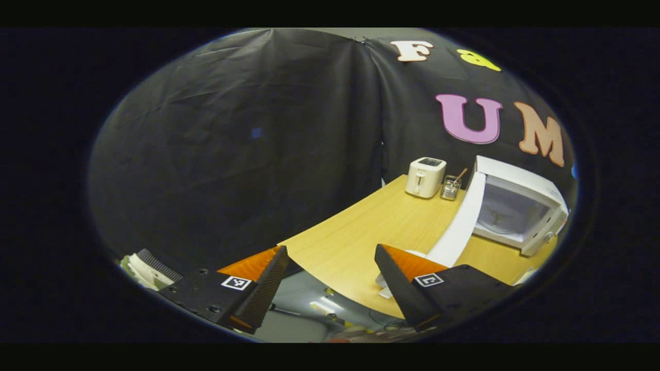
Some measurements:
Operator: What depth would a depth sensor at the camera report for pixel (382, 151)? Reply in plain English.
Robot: The distance from the camera to pixel (382, 151) is 894 mm.
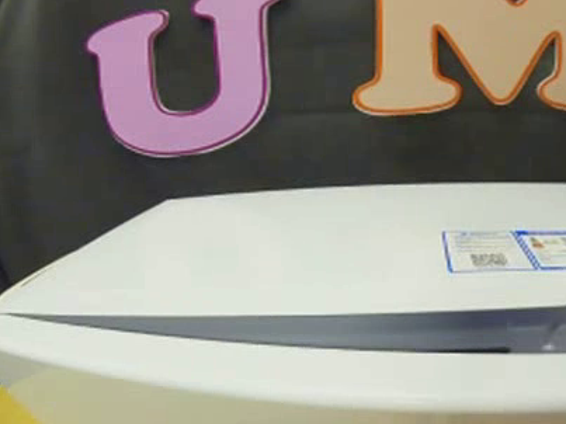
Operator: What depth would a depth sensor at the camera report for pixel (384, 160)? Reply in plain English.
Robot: The distance from the camera to pixel (384, 160) is 532 mm.
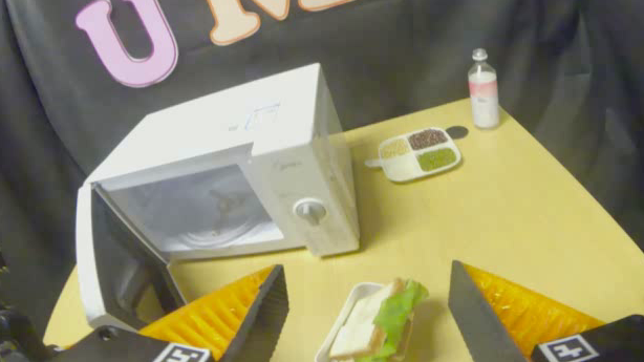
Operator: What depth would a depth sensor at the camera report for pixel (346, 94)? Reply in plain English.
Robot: The distance from the camera to pixel (346, 94) is 773 mm.
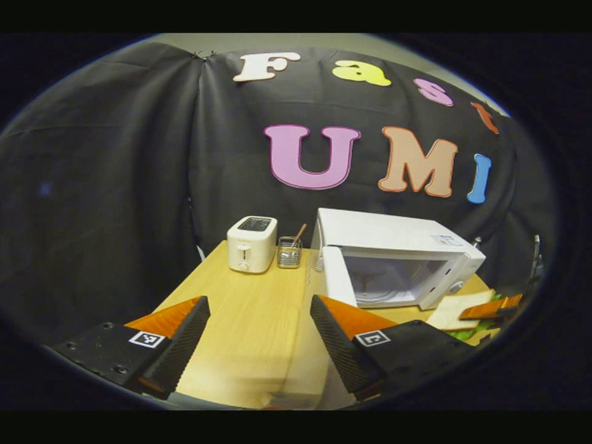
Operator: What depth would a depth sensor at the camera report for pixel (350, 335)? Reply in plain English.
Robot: The distance from the camera to pixel (350, 335) is 84 mm.
